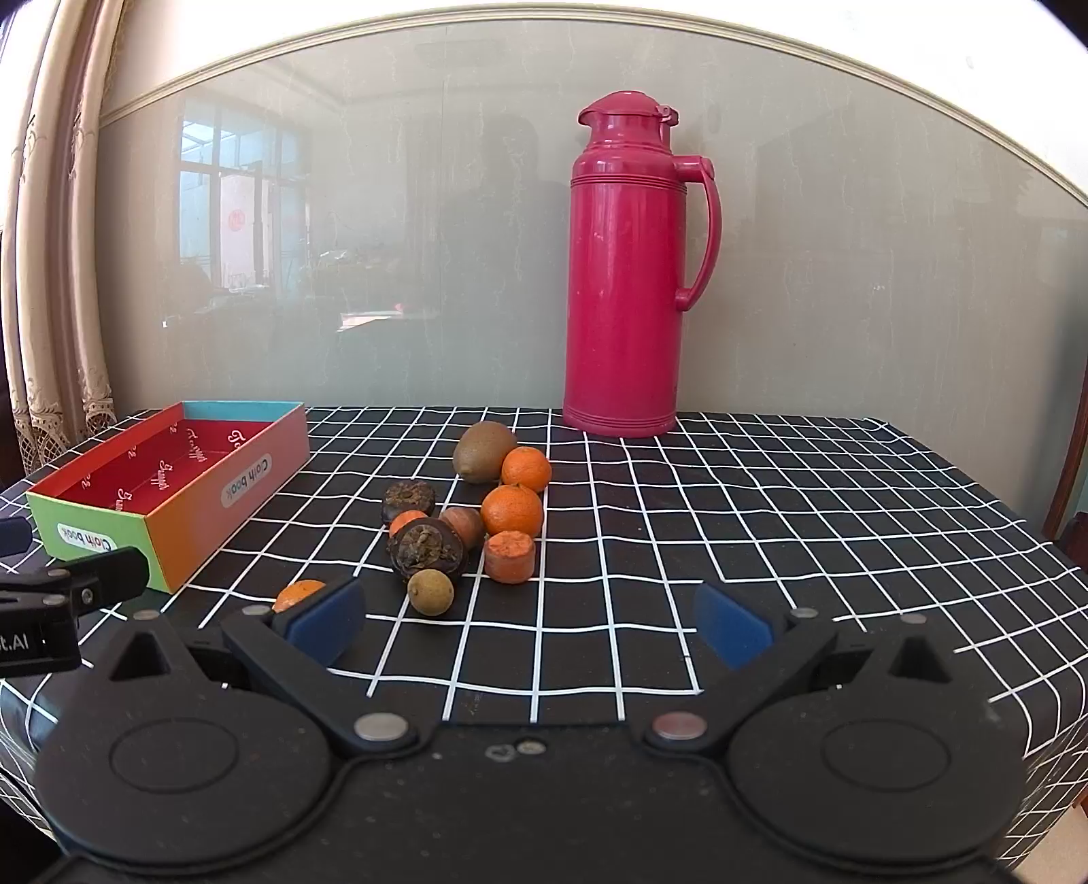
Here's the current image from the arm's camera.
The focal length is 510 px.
(1) In a camera coordinate system whose z axis points into the scene, would the small brown-yellow fruit @ 428,587 sit at a lower z than the kiwi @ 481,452?
A: yes
B: no
Solution: A
(2) For a loop over y counting down from height-1 in top-left-origin pixel coordinates, which is reached first, the small brown-yellow fruit @ 428,587 or the kiwi?
A: the small brown-yellow fruit
B: the kiwi
Solution: A
(3) Shove the tall red flask away from the small brown-yellow fruit @ 428,587: does it go right or left in this picture?
A: right
B: left
Solution: A
(4) If the photo is flipped horizontally, on which side of the tall red flask would the dark dried fruit @ 402,495 appear: right or left?
A: right
B: left
Solution: A
